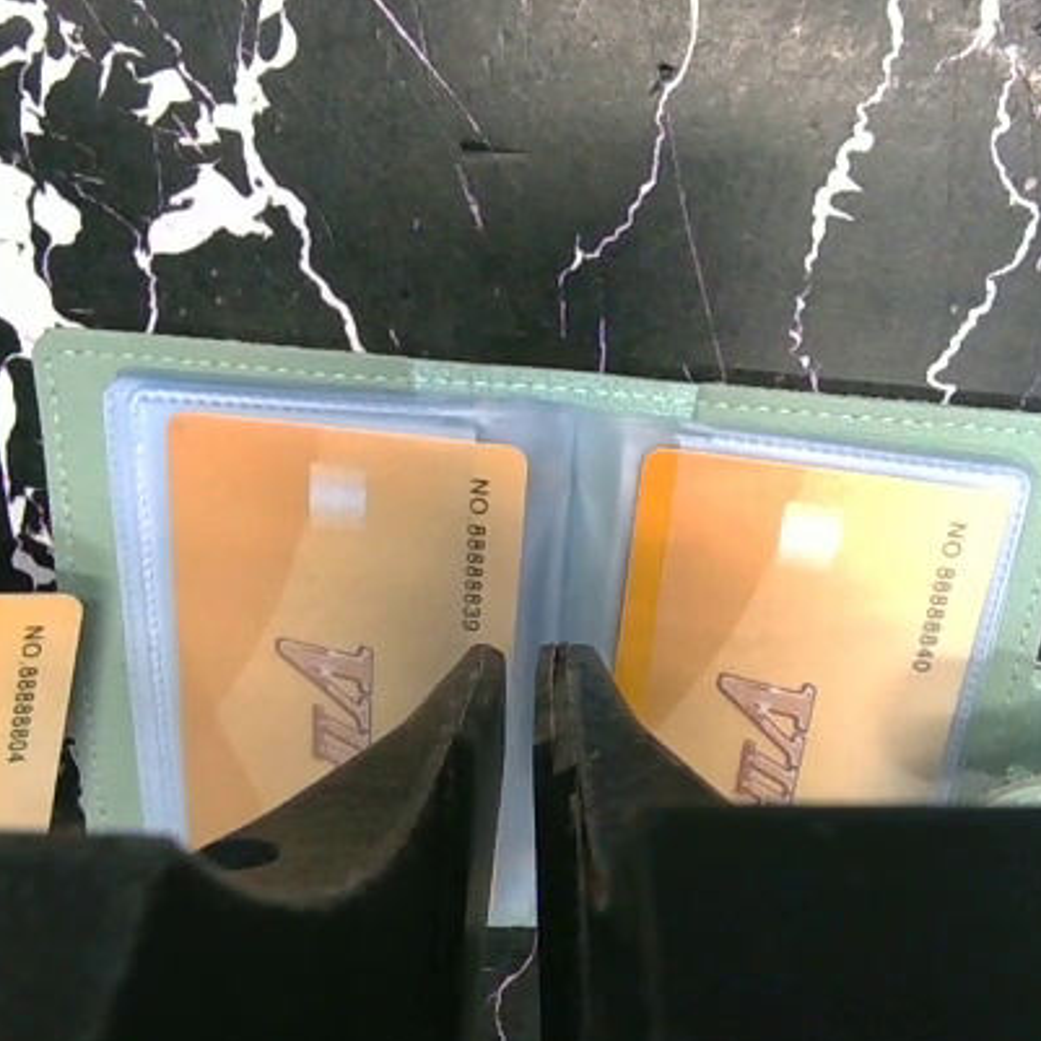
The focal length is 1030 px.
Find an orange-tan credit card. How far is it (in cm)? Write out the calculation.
Position in the image: (346, 556)
Edges: (177, 628), (515, 628)
Apparent span = 515 − 177 = 338 px
Real span ≈ 5.4 cm
Distance = focal length × real span ÷ apparent span = 1030 × 5.4 ÷ 338 = 16.5 cm
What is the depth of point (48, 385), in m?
0.16
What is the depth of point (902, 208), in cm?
14.3
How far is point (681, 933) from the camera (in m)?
0.04
